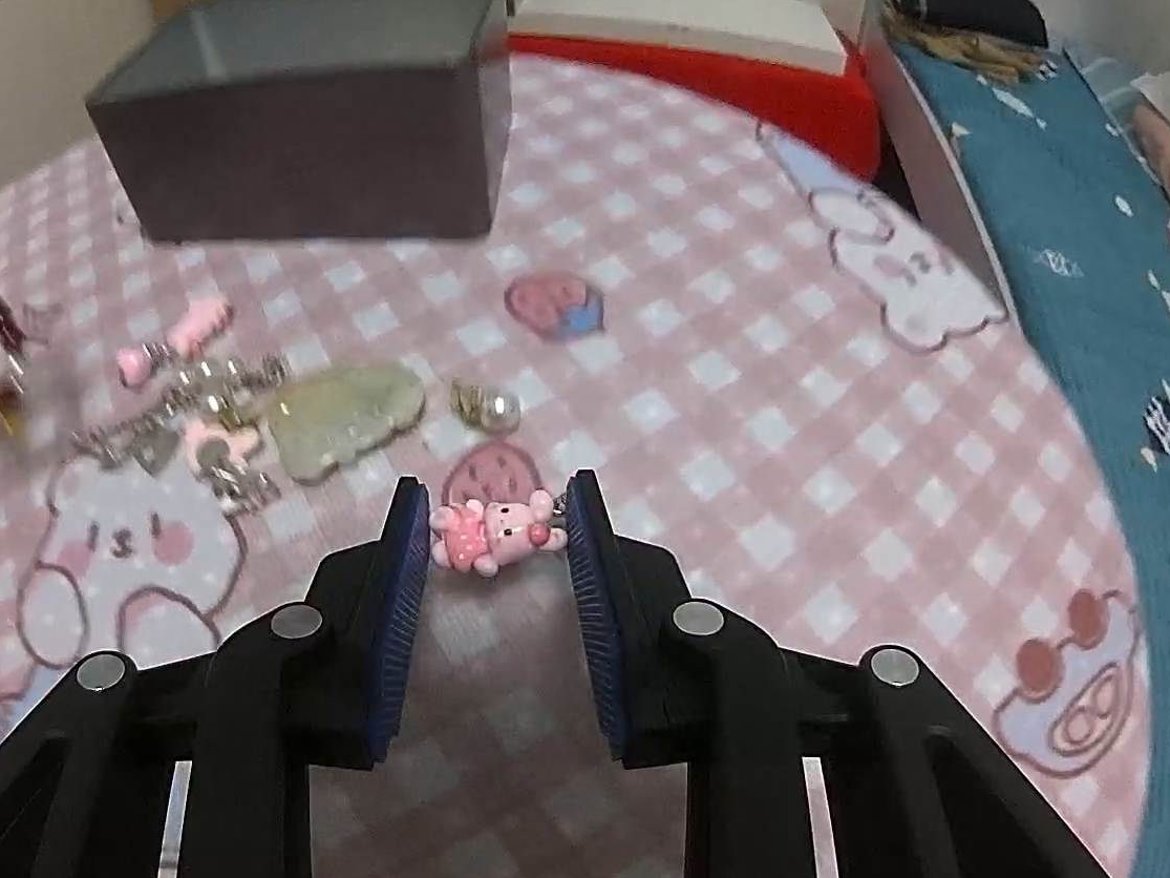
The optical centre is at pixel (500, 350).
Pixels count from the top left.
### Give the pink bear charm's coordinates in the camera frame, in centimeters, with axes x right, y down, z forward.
0.0, 3.9, 13.1

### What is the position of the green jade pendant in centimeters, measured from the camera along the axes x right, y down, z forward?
-3.8, 1.9, 16.7

